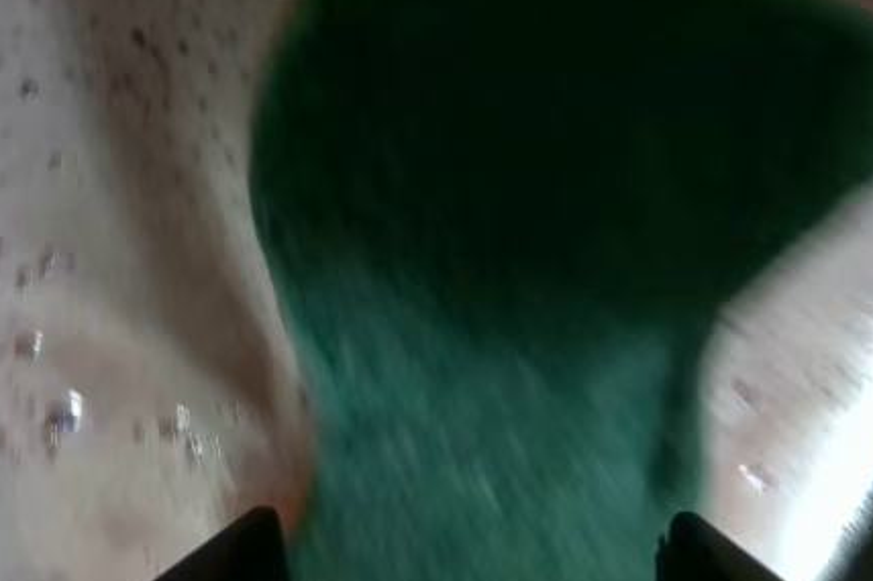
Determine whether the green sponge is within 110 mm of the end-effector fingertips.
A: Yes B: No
A
